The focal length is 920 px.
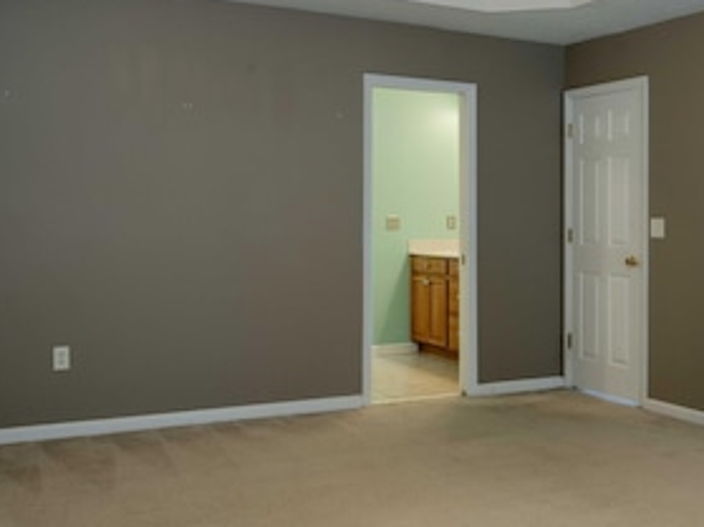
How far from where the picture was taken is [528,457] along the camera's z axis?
4415 mm

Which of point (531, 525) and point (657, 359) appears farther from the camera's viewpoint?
point (657, 359)

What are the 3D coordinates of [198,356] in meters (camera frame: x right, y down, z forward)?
(-0.82, 0.51, 5.31)

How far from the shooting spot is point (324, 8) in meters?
5.38

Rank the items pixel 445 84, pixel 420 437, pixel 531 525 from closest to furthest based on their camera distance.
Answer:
pixel 531 525 < pixel 420 437 < pixel 445 84

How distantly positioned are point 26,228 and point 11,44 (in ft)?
3.05

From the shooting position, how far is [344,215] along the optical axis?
5605 mm

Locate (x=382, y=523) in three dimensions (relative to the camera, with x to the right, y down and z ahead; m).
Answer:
(0.13, 0.98, 3.56)

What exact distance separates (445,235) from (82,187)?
12.1ft

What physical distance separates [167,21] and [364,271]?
5.90 ft

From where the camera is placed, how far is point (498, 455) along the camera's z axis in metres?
4.48

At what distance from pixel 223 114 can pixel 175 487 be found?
2150mm

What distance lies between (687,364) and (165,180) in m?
3.12

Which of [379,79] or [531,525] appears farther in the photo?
[379,79]

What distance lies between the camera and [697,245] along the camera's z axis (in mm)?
5048

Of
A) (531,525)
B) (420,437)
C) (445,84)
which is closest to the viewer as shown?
(531,525)

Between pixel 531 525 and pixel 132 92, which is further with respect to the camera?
pixel 132 92

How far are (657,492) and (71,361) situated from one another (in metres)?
3.04

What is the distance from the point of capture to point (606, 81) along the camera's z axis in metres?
5.72

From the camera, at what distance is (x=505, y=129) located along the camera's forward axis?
5.99 metres

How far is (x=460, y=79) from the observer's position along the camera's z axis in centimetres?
584

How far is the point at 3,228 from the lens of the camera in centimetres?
497

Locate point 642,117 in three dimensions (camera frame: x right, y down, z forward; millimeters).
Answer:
(1788, -904, 5439)
